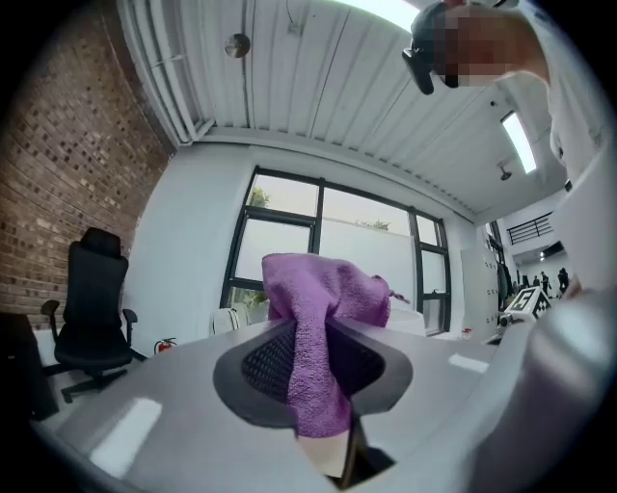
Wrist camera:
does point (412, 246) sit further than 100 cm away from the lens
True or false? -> true
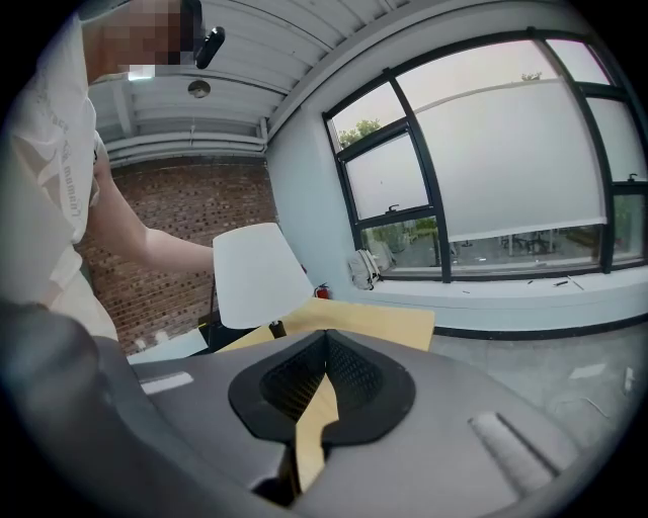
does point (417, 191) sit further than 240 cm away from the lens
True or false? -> false
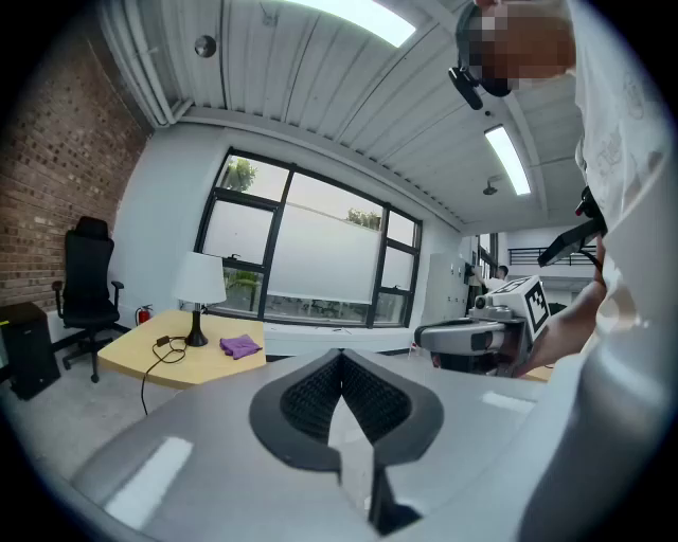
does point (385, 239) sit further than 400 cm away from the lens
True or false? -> false
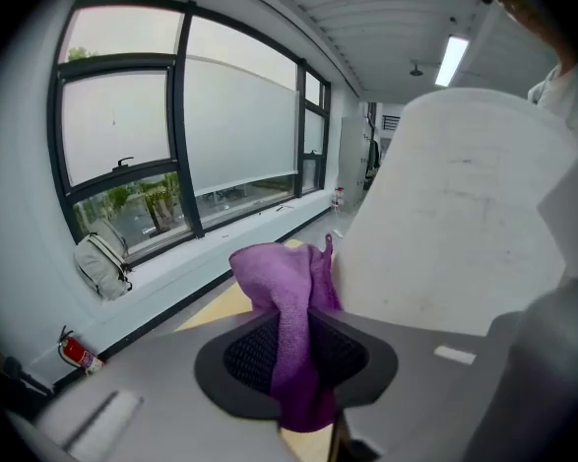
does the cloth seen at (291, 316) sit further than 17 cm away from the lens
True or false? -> false
